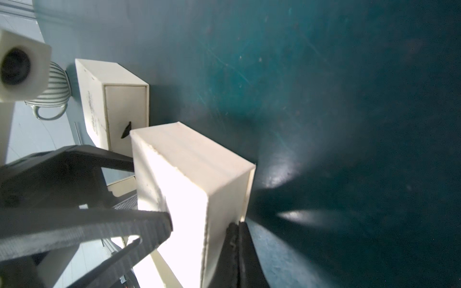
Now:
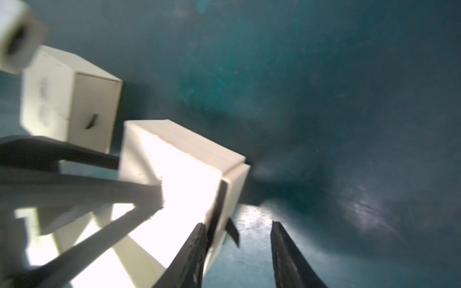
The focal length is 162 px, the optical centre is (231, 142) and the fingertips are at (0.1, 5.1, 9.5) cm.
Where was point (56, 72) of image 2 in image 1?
[92, 86]
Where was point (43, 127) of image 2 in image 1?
[96, 136]
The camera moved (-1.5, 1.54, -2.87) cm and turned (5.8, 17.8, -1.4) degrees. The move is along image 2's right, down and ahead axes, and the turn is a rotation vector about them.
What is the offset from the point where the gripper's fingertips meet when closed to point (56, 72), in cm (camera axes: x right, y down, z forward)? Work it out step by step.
Same point in image 1: (92, 86)
Lens distortion: small
Without the rotation = (92, 86) rotated by (-5.8, -17.8, 1.4) degrees = (-20, 79)
Parallax in x = -20 - 56 = -76 px
Pixels from centre = -20 - 231 = -251 px
Depth = (focal length * move right - pixels from centre * move ahead) / parallax = (162 * (-1.5) - (-251) * (-2.87)) / (-76) = (-243 - 720.37) / (-76) = -963.37 / (-76) = 12.7 cm
Right of the camera ~ -13.8 cm
Down from the camera ~ -5.1 cm
Offset = (right, down, depth) - fingertips = (-13.8, -5.1, 12.7) - (0.1, 5.1, 9.5) = (-13.9, -10.2, 3.2) cm
Would closing now pinch that exact spot? no
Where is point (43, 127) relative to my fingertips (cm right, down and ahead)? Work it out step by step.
Same point in image 1: (96, 136)
Lens distortion: small
Without the rotation = (96, 136) rotated by (-5.8, -17.8, 1.4) degrees = (-24, 148)
Parallax in x = -24 - 43 = -67 px
Pixels from centre = -24 - 231 = -255 px
Depth = (focal length * move right - pixels from centre * move ahead) / parallax = (162 * (-1.5) - (-255) * (-2.87)) / (-67) = (-243 - 731.85) / (-67) = -974.85 / (-67) = 14.6 cm
Right of the camera ~ -17.0 cm
Down from the camera ~ -1.2 cm
Offset = (right, down, depth) - fingertips = (-17.0, -1.2, 14.6) - (0.1, 5.1, 9.5) = (-17.1, -6.3, 5.1) cm
Would closing now pinch that exact spot? no
